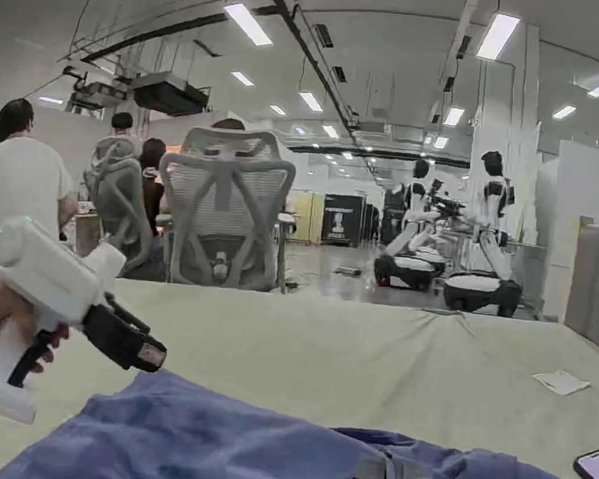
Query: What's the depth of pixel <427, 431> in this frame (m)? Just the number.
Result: 0.34
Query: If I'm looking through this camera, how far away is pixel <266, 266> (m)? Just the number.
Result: 1.45
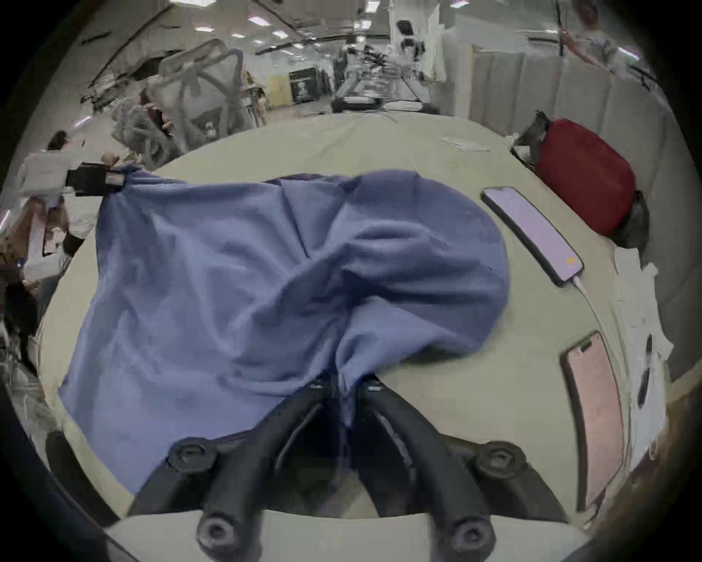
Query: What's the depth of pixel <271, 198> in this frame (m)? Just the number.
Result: 0.17
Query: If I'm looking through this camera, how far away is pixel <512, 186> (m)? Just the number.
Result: 0.25
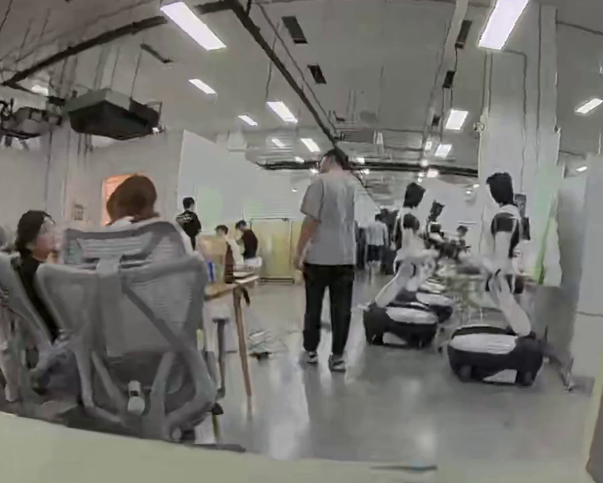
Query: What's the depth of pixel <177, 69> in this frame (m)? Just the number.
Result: 6.81
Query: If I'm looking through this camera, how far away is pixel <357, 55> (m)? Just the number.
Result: 6.43
